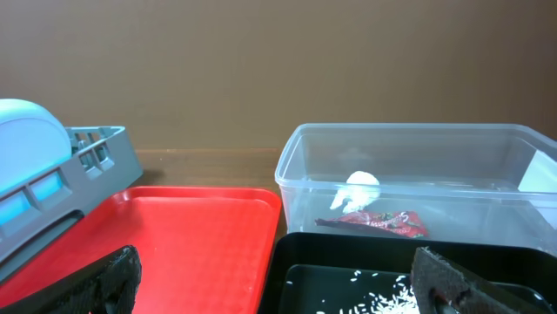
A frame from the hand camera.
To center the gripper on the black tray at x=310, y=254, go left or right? right
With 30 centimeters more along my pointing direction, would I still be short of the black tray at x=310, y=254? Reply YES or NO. NO
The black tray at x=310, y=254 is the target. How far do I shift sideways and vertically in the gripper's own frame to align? 3.8 centimeters to the right, 16.5 centimeters down
